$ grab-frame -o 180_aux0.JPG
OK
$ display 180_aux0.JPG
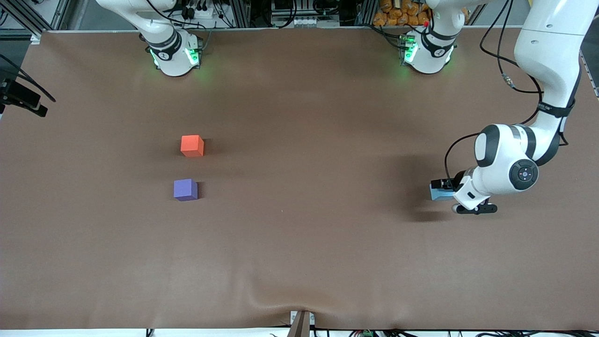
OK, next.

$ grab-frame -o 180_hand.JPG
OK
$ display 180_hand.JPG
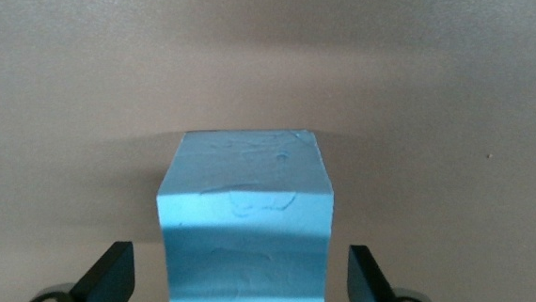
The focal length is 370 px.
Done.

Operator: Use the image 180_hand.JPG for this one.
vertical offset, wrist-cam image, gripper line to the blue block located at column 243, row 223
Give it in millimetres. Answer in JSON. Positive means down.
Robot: {"down_mm": -35}
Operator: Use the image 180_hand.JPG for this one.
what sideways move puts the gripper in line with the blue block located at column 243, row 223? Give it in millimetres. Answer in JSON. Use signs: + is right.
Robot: {"right_mm": 3}
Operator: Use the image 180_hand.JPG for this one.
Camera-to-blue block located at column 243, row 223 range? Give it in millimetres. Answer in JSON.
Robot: {"value_mm": 120}
